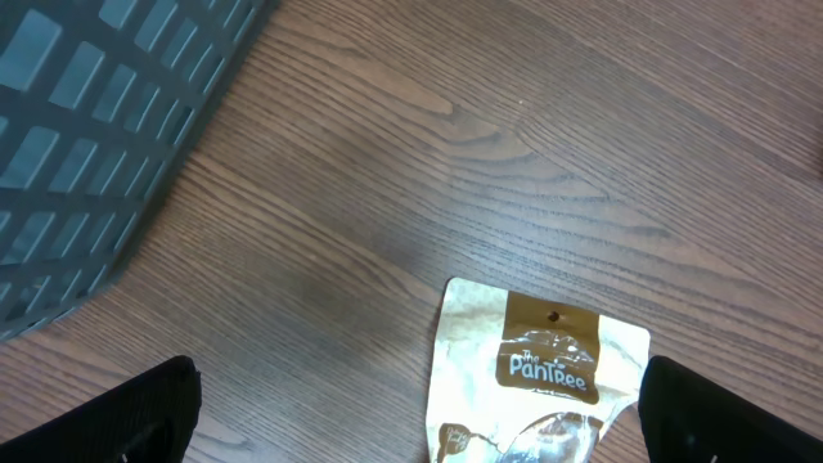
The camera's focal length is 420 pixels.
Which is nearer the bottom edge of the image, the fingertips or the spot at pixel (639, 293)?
the fingertips
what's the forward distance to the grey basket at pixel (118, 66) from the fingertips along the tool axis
around 4.5 inches
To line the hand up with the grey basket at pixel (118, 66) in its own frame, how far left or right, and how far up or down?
left by 4.8 inches and up by 2.3 inches
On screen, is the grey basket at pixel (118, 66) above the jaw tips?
yes
